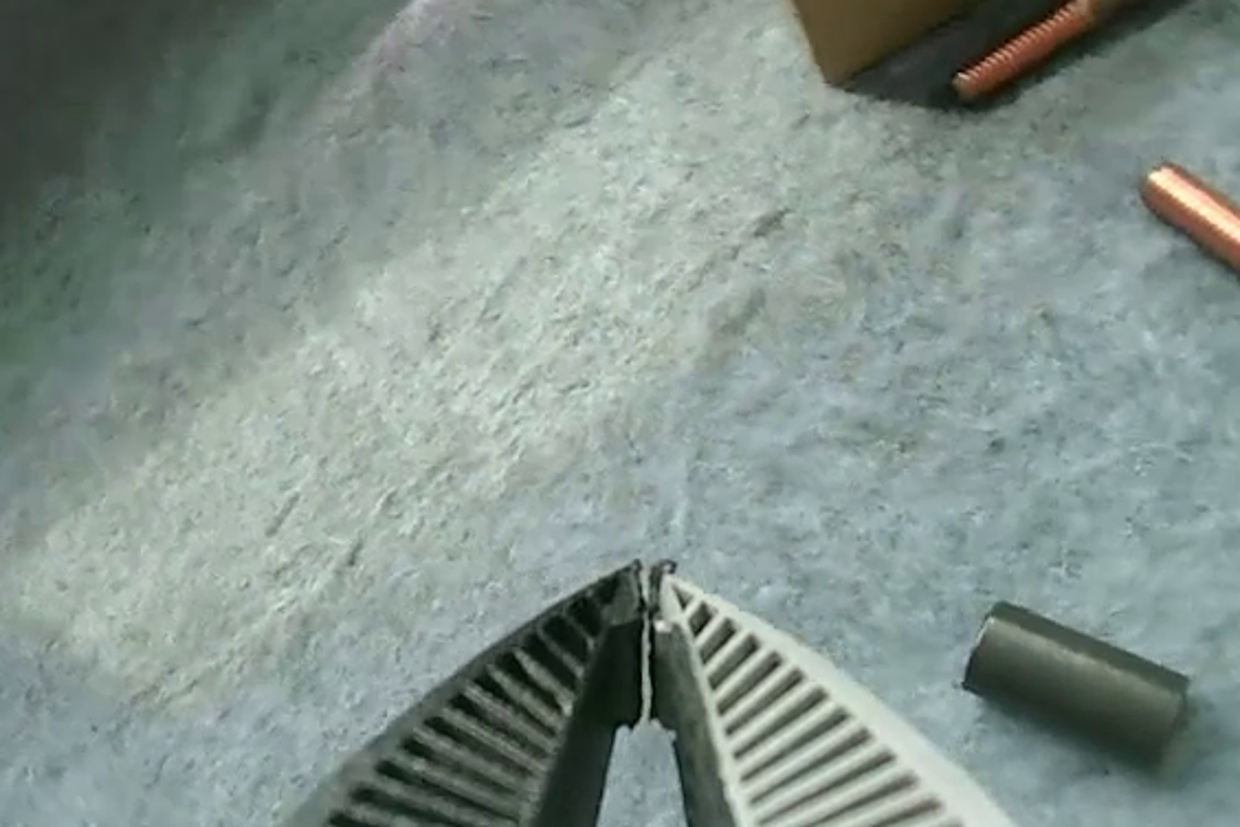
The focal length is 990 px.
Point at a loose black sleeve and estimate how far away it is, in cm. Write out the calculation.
Pixel: (1076, 682)
Edge pixels: (1061, 727), (1096, 642)
Apparent size = √((1096 − 1061)² + (727 − 642)²) = 92 px
True size ≈ 1.6 cm
Distance from the camera = focal length × true size / apparent size = 990 × 1.6 / 92 = 17.2 cm
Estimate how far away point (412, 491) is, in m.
0.248
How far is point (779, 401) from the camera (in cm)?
21.8
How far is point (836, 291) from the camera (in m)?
0.219
